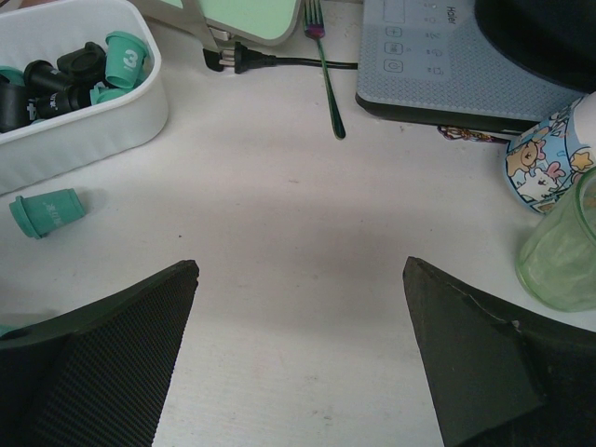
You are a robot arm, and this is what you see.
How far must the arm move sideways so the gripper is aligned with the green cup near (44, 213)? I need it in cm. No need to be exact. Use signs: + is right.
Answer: -19
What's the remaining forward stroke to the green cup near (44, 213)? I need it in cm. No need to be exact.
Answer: 10
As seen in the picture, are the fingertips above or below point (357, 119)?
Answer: below
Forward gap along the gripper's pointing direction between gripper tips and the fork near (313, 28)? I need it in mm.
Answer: 363
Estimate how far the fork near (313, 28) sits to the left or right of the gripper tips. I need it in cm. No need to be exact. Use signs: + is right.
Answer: 2
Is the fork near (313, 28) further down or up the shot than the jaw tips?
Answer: up
